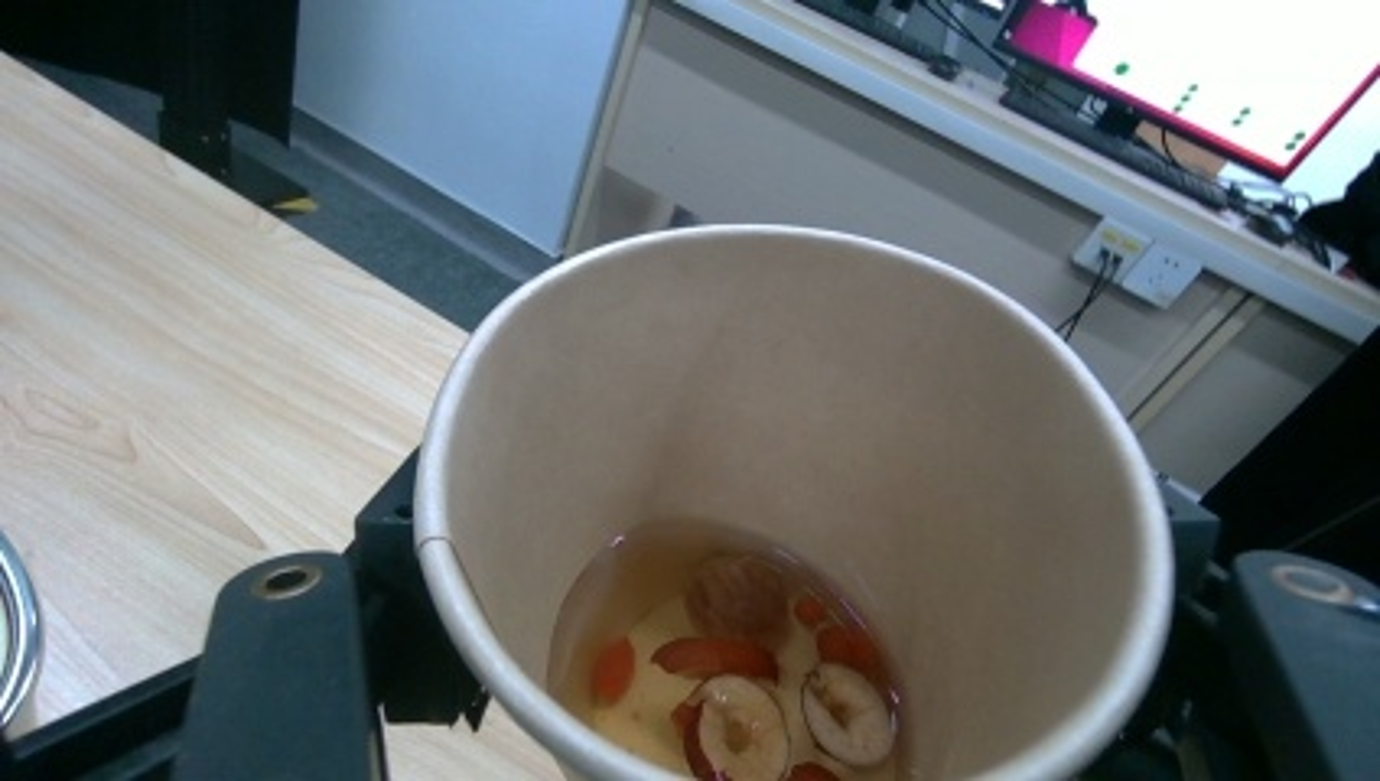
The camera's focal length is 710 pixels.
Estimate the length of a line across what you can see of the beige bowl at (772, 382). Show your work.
Real span ≈ 7.2 cm
Edge pixels: (417, 506), (1156, 500)
Span in pixels = sqrt((1156 - 417)^2 + (506 - 500)^2) = 739 px
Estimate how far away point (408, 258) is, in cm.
155.3
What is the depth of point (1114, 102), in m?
1.350
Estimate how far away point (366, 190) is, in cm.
171.2
